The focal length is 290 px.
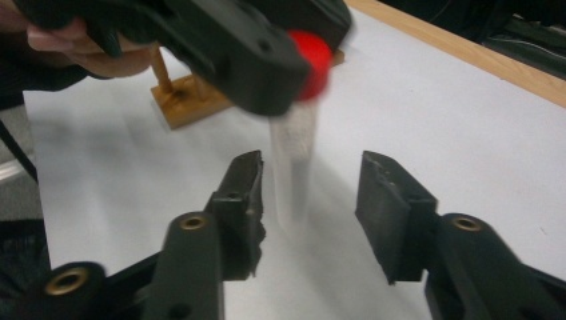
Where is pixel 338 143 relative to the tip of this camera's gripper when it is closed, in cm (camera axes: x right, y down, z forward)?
(4.8, -2.6, 18.3)

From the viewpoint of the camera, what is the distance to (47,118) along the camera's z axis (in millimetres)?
330

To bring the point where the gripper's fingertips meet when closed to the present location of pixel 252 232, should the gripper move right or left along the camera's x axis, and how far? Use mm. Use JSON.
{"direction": "left", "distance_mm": 17}

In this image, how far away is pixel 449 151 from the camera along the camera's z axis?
28.4 centimetres

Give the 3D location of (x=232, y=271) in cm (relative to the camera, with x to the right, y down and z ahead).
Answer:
(-1.3, 3.0, 7.8)

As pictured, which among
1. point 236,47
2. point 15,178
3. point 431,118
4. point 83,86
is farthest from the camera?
point 15,178

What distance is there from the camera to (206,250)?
0.195 ft

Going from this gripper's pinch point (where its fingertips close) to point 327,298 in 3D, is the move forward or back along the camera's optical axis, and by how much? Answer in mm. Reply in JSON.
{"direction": "forward", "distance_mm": 88}

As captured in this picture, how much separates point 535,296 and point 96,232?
0.27 meters

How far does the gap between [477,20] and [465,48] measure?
1.21 meters

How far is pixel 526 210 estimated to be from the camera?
24.0 centimetres

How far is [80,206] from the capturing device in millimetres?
253

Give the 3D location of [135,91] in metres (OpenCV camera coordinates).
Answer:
(-0.183, -0.087, 0.360)

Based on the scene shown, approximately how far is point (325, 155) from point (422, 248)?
0.21 m

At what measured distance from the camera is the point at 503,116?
31.3cm

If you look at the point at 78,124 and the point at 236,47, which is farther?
the point at 78,124

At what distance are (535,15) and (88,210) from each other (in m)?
2.29

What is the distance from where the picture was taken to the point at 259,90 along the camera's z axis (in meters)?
0.07

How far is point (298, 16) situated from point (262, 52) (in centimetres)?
3.0

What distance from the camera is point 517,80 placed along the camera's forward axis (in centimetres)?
38.6

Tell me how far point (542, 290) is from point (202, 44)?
3.44 inches

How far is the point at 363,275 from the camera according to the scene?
0.687 ft

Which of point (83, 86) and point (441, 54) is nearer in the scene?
point (83, 86)

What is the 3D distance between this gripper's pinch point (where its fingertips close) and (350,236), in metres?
0.14

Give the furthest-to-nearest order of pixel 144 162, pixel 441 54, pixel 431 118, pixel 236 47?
1. pixel 441 54
2. pixel 431 118
3. pixel 144 162
4. pixel 236 47

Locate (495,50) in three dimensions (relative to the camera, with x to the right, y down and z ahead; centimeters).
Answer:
(112.4, -58.3, 151.0)

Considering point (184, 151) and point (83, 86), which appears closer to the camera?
point (184, 151)
